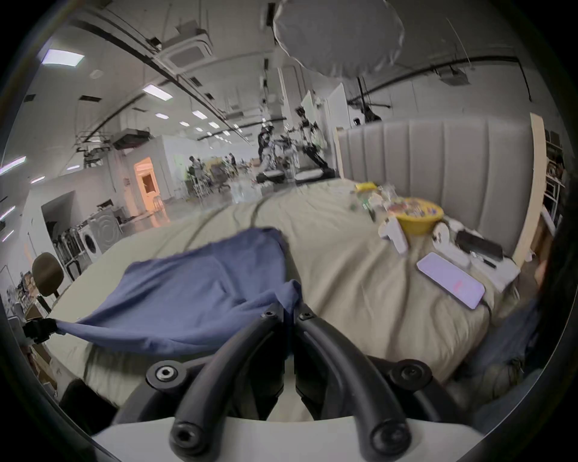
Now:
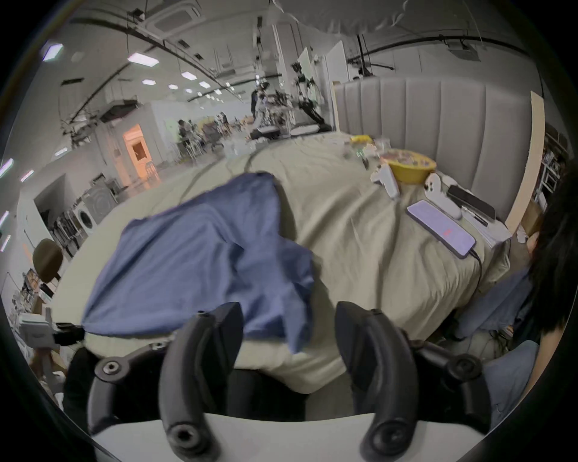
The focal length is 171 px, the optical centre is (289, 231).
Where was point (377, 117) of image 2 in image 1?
[381, 163]
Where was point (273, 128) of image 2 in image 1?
[278, 172]
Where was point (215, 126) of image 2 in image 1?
[222, 167]
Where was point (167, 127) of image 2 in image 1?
[177, 163]
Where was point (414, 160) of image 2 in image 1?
[422, 210]
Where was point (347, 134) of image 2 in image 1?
[352, 182]
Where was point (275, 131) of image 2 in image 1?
[280, 175]
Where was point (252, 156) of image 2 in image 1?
[258, 205]
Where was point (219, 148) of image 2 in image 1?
[226, 189]
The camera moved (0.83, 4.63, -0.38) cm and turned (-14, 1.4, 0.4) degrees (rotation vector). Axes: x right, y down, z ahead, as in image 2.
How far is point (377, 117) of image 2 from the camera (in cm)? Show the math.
In image 1: (381, 163)
Lens distortion: too large to triangulate
Estimated depth ~ 61.5 cm
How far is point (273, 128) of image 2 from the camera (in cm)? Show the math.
In image 1: (278, 172)
Lens distortion: too large to triangulate
Estimated depth ~ 353.5 cm
